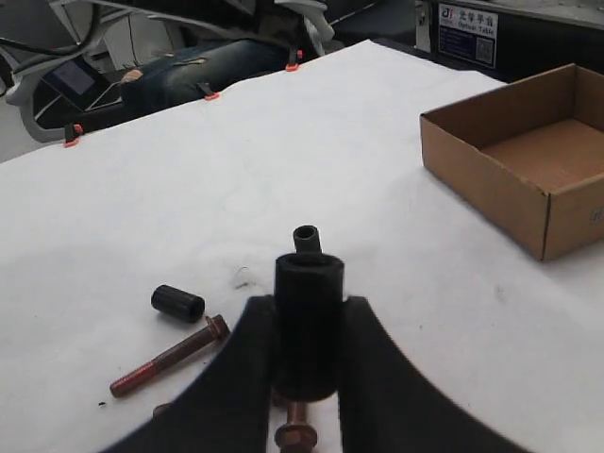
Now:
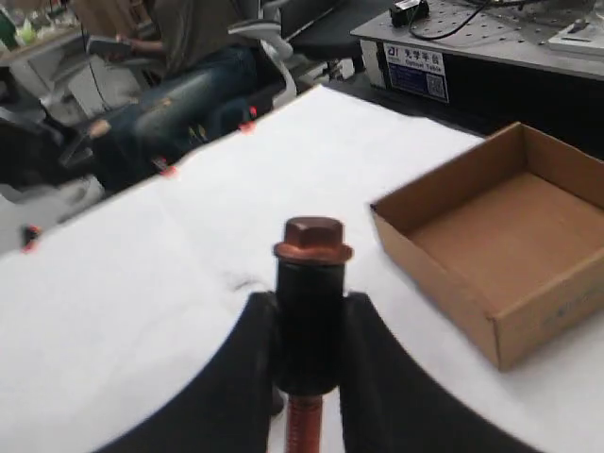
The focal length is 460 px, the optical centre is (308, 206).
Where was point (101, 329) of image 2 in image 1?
[138, 208]
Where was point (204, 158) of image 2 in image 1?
[246, 89]
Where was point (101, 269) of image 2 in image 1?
[139, 164]
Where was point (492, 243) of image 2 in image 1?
[537, 169]
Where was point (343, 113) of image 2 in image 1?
[390, 64]
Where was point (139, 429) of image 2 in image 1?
on the gripper
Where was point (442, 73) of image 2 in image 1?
[493, 36]
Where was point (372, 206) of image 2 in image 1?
[422, 115]
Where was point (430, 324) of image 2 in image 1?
[471, 225]
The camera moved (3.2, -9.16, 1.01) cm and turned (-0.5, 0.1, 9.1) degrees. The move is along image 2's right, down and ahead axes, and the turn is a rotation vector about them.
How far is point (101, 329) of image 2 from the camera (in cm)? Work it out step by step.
In image 1: (138, 208)
Lens distortion: small
Corrected for the turn = (138, 208) rotated by (0.5, -0.1, -9.1) degrees = (139, 231)
Shift in y = 231 − 329 = -98 px
Pixels from centre = 231 − 206 = 25 px
Depth = (focal length × move down − pixels from centre × move ahead) ÷ shift = (460 × (-9.16) − 25 × 1.01) ÷ (-98) = (-4213.6 − 25.25) ÷ (-98) = -4238.85 ÷ (-98) = 43.3 cm
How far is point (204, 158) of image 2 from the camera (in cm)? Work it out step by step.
In image 1: (246, 89)
Lens distortion: small
Corrected for the turn = (246, 89) rotated by (0.5, -0.1, -9.1) degrees = (227, 96)
Shift in y = 96 − 158 = -62 px
Pixels from centre = 96 − 206 = -110 px
Depth = (focal length × move down − pixels from centre × move ahead) ÷ shift = (460 × (-9.16) − (-110) × 1.01) ÷ (-62) = (-4213.6 − (-111.1)) ÷ (-62) = -4102.5 ÷ (-62) = 66.2 cm
